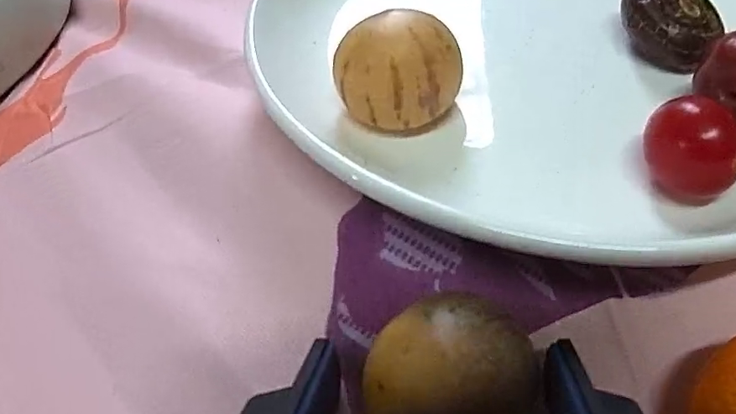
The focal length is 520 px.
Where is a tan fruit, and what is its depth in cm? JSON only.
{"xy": [399, 62], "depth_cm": 14.7}
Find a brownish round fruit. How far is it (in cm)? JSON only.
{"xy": [451, 373], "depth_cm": 10.3}
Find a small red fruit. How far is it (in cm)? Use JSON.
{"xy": [693, 138], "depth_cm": 12.7}
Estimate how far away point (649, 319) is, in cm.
13.3
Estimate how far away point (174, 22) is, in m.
0.225
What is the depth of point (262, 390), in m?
0.128
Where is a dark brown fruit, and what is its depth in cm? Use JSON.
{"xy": [670, 20], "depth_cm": 16.6}
